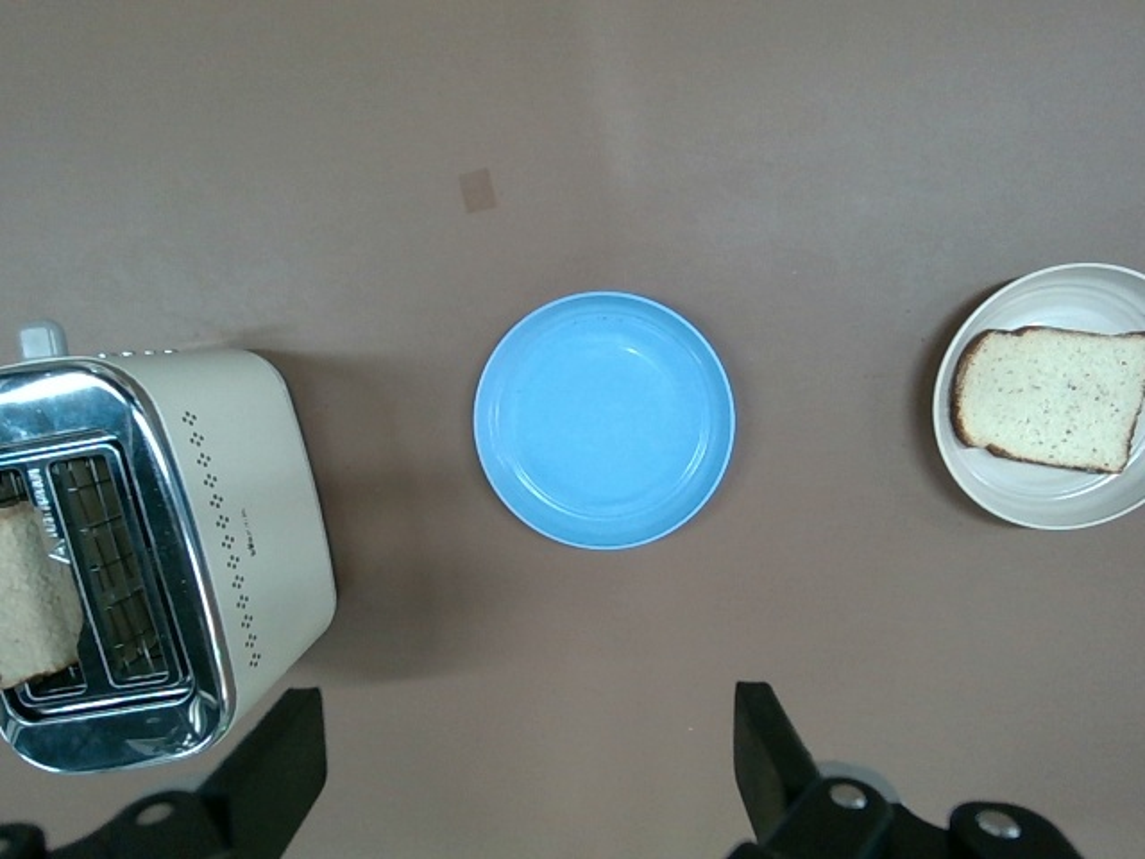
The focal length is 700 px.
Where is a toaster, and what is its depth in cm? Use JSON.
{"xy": [161, 464], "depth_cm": 38.9}
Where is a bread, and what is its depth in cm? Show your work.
Pixel: (1043, 394)
Edge pixels: (1044, 464), (1051, 328)
Apparent size = √((1051 − 1044)² + (464 − 328)²) = 136 px
Physical size ≈ 10.2 cm
Distance from the camera = focal length × physical size ÷ apparent size = 700 × 10.2 ÷ 136 = 52.5 cm
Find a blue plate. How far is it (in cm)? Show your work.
Pixel: (605, 410)
Edge pixels: (474, 420), (734, 420)
Apparent size = 734 − 474 = 260 px
Physical size ≈ 19.9 cm
Distance from the camera = focal length × physical size ÷ apparent size = 700 × 19.9 ÷ 260 = 53.6 cm
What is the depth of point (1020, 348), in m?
0.51
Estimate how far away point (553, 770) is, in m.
0.61
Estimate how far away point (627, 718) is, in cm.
59.3
